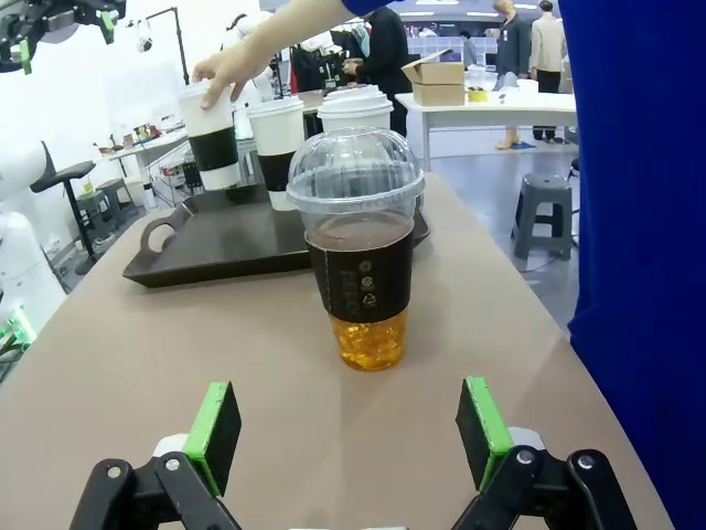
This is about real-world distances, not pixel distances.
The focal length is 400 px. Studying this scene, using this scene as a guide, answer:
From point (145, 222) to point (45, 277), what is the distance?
237mm

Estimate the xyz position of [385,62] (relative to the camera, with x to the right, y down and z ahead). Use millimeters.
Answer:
(167, -1131, 1914)

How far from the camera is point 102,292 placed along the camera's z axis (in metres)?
0.48

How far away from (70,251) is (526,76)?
498.9 centimetres

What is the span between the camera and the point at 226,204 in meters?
0.67

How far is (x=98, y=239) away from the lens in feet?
10.06

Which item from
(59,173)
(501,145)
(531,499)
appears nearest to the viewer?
(531,499)

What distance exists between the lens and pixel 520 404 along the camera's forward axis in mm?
262

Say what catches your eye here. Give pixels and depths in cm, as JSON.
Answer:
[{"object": "iced coffee", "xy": [363, 254], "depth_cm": 24.7}]

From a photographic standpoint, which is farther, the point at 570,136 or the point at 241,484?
the point at 570,136

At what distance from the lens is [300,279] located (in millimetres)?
444

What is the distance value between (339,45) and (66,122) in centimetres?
238.6

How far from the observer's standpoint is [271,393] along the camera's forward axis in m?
0.30

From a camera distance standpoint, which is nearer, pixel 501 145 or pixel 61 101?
pixel 61 101

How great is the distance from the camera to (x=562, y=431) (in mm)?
235

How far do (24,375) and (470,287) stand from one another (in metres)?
0.51

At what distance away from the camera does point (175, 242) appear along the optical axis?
57.5 cm

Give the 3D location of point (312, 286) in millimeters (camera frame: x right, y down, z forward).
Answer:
(-44, 11, 429)
